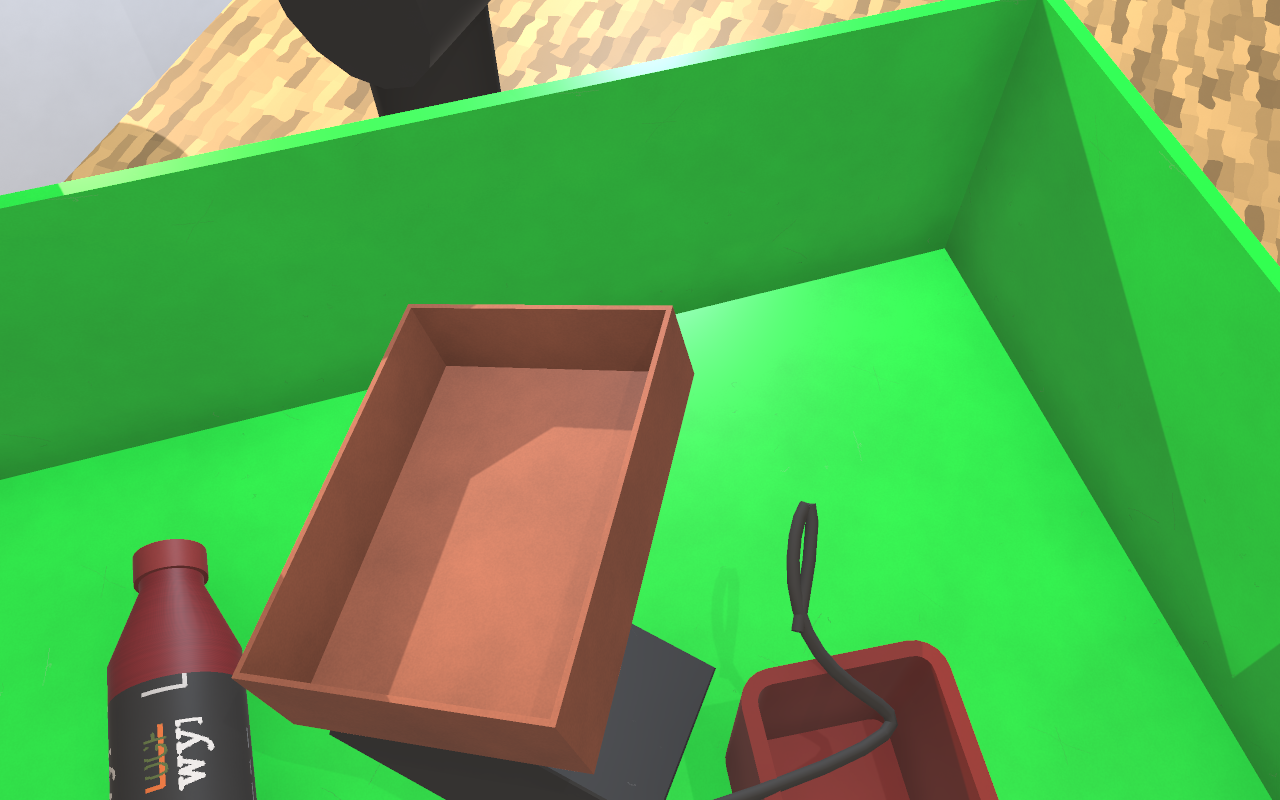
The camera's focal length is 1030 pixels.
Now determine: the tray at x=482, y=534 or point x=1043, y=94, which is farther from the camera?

point x=1043, y=94

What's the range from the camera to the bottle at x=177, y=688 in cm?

approximately 40.0 cm

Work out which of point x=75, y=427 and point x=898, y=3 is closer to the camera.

point x=75, y=427

